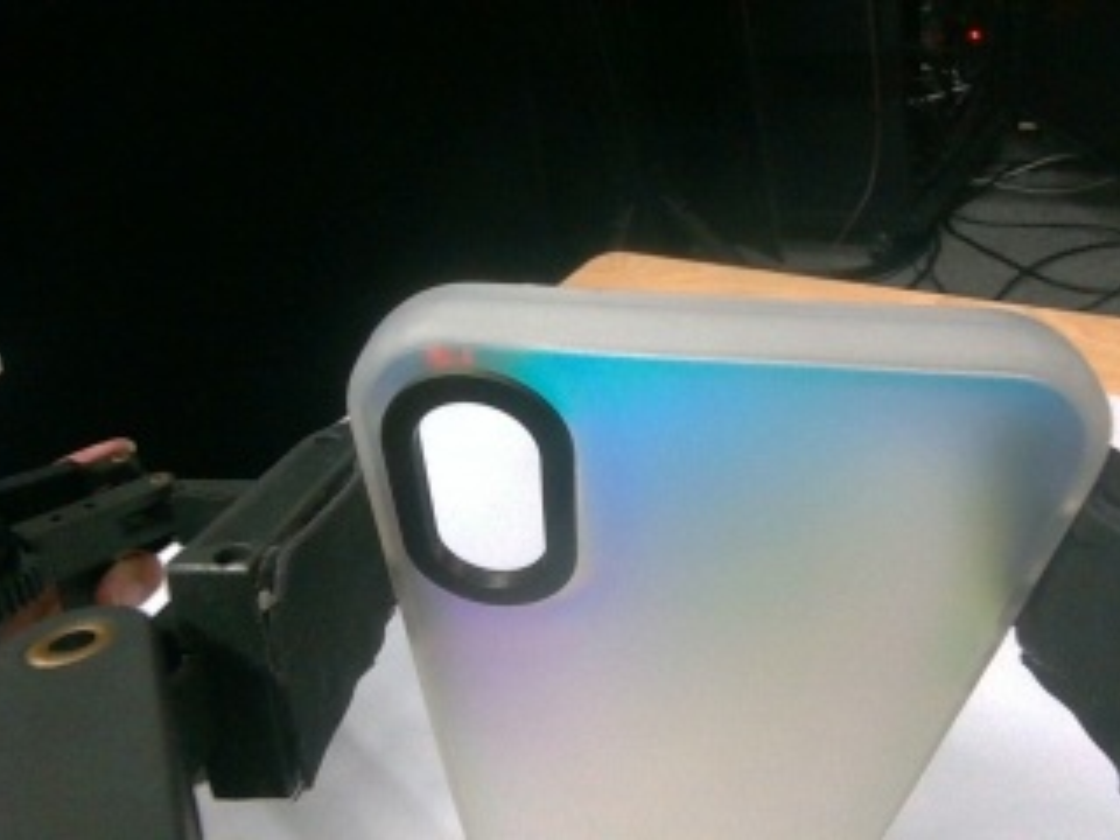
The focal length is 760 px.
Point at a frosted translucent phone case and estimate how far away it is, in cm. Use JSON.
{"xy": [750, 579], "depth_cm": 7.8}
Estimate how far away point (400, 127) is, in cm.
122.1
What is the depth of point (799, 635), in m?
0.082
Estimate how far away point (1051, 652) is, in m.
0.082
